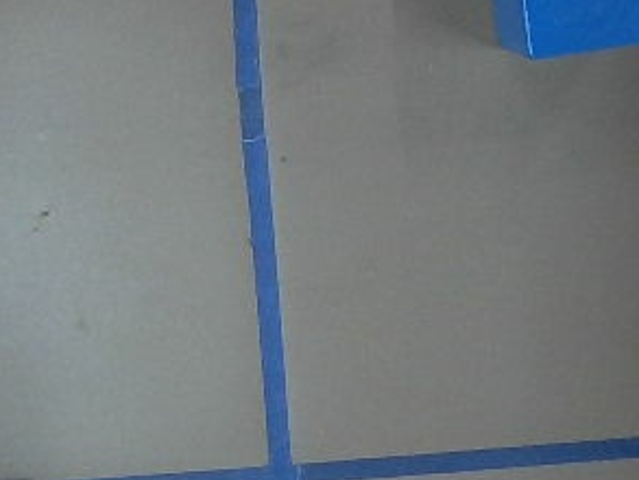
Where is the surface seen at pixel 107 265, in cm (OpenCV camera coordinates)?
(-9.3, 1.1, 44.4)

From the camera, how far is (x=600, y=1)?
1.237 ft

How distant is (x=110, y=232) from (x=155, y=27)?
0.092 metres

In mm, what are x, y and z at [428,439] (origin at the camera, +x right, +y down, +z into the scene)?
(49, 89, 474)

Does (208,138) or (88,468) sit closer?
(208,138)

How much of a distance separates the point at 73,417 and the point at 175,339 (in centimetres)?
6.0

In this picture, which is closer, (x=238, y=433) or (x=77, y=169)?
(x=77, y=169)

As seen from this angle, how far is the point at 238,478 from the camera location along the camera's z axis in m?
0.474

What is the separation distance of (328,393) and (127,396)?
0.090 metres

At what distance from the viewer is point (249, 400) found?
0.464m

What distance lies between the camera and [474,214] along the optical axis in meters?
0.447

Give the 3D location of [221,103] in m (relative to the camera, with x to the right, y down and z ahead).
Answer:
(-0.042, -0.058, 0.428)

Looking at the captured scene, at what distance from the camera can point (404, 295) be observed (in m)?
0.455

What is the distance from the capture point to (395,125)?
0.434 m

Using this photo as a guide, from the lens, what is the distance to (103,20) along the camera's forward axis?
1.364 ft

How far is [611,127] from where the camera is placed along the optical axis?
44.0 cm

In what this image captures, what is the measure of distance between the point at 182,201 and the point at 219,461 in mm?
122

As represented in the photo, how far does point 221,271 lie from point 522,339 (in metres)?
0.137

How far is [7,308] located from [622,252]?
0.890 ft

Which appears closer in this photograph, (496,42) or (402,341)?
(496,42)

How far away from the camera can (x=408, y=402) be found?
468mm
